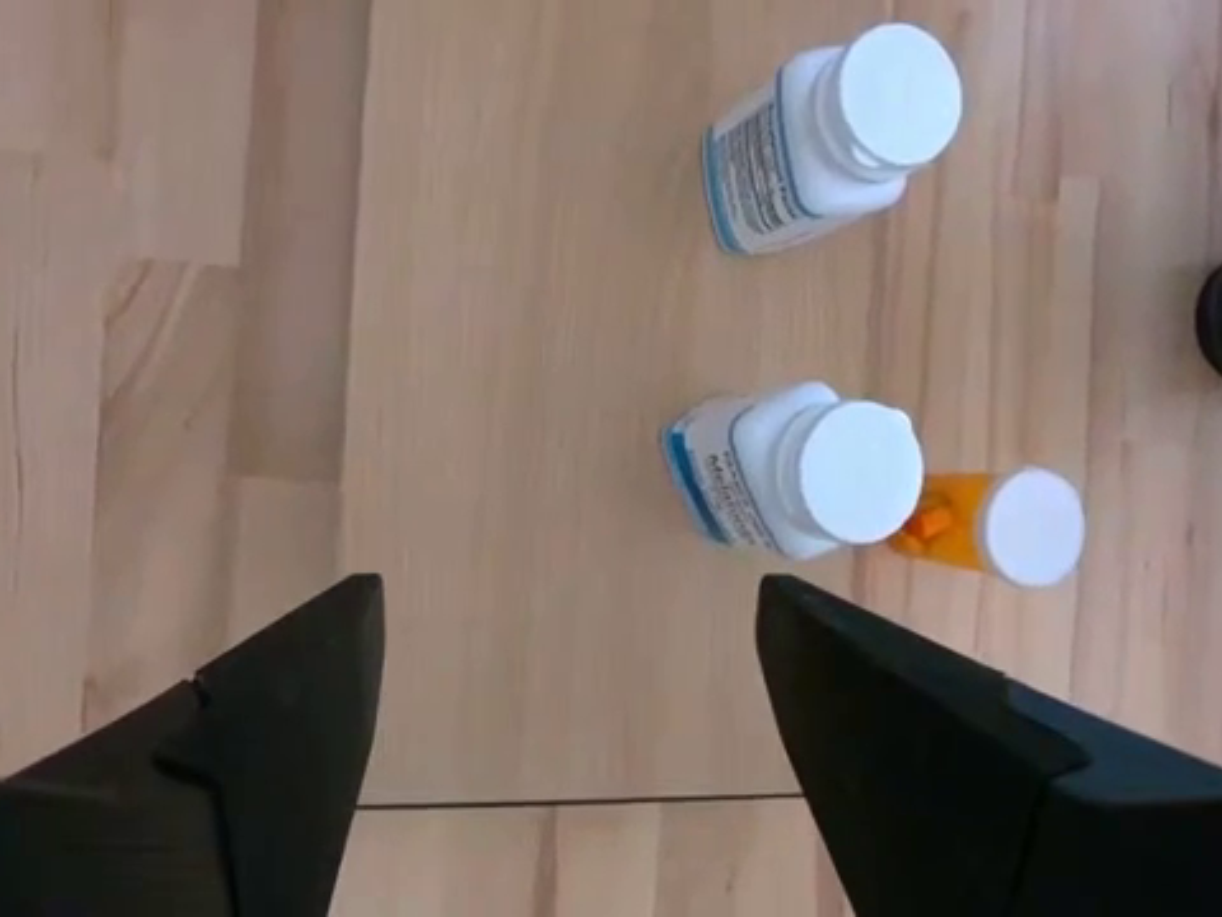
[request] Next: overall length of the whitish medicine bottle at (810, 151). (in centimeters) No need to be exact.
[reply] ~9 centimeters
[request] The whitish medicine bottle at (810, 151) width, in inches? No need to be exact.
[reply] ~2 inches
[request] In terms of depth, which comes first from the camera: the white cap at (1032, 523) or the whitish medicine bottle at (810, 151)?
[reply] the whitish medicine bottle
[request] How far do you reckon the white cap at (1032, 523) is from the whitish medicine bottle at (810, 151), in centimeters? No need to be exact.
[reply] ~17 centimeters
